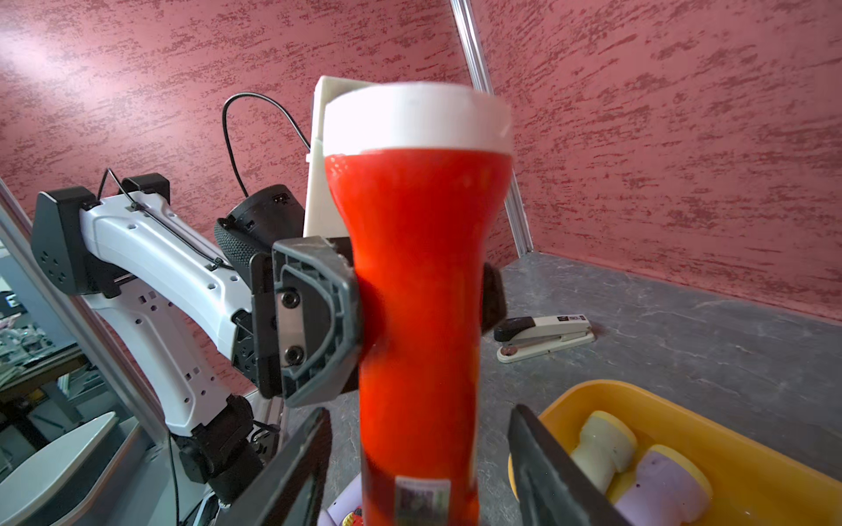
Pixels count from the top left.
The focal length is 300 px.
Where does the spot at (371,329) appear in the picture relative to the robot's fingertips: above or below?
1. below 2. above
2
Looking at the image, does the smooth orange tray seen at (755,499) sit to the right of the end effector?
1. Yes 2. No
1
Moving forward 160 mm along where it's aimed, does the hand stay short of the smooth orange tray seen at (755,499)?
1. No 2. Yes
1
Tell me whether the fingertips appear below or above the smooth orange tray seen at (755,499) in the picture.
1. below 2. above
2
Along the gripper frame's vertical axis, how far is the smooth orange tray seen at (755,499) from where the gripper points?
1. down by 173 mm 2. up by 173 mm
1
